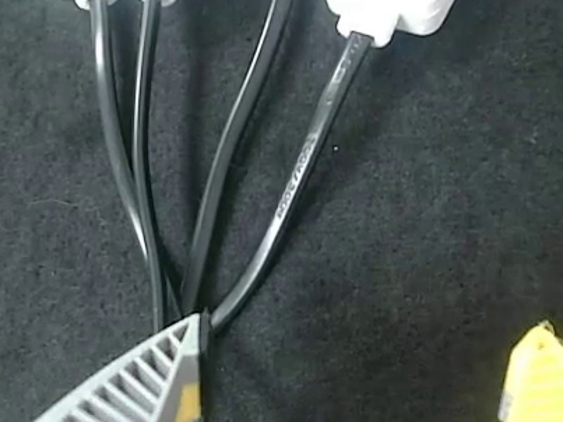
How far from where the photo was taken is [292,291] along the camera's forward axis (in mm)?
151

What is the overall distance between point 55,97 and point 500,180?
12.0 centimetres

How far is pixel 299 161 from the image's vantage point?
0.148 meters

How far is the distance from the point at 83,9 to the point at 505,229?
12.8cm

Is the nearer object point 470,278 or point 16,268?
point 470,278

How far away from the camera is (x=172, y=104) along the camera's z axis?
0.168m

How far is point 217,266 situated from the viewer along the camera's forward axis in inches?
6.17

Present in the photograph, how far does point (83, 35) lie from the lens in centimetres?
17.9

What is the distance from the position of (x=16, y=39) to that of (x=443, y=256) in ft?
0.444

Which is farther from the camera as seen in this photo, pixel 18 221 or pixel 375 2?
pixel 18 221

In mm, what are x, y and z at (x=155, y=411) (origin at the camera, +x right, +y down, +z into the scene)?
(-20, 32, 100)

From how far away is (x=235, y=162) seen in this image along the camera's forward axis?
0.160 metres

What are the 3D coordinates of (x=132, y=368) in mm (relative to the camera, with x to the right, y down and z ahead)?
(-26, 28, 110)

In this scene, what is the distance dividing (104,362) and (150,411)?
0.061m

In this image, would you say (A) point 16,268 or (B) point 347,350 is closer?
(B) point 347,350

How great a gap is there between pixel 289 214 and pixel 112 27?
7.6cm

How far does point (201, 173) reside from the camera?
162 mm

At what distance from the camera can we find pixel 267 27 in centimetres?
16.1

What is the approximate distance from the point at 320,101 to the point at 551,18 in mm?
54

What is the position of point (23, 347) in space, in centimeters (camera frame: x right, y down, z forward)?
(-6.9, 3.7, 16.6)

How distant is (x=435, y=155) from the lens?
149mm
